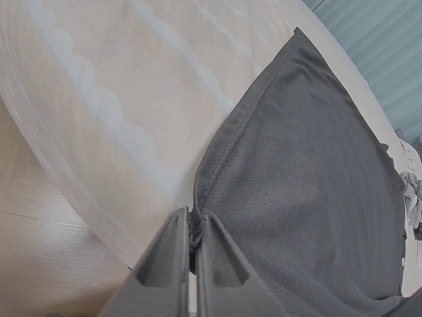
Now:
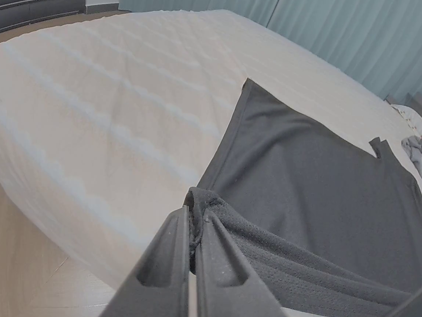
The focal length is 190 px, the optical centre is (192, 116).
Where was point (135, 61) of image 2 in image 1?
out of view
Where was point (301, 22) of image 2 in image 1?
[346, 21]
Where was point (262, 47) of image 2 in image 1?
[305, 21]
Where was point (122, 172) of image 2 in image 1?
[127, 43]
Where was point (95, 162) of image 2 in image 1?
[98, 23]
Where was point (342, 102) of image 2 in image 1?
[365, 107]
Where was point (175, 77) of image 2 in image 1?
out of view
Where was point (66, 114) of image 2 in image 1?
out of view
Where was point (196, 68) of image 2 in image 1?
out of view
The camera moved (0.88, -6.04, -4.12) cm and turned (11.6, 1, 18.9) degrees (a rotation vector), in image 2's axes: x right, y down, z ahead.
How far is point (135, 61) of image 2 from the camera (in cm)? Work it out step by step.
In image 1: out of view, so can't triangulate
Estimated depth ≈ 32.1 cm
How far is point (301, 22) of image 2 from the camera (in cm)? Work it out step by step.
In image 1: (346, 21)
Lens distortion: too large to triangulate
Estimated depth ≈ 132.6 cm
